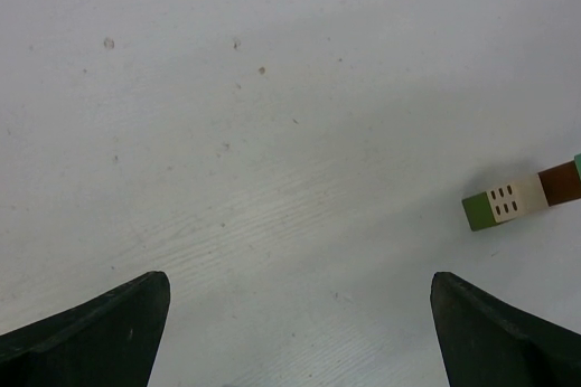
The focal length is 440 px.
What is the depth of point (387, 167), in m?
0.368
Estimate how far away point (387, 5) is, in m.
0.400
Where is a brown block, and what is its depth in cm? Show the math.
Location: (562, 185)
Endpoints: (556, 167), (568, 201)
Span in pixels = √((568 − 556)² + (201 − 167)²) = 36 px
Real span ≈ 2.9 cm
Depth = focal length × real span ÷ span in pixels = 440 × 2.9 ÷ 36 = 35.4 cm
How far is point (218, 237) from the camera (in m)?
0.306
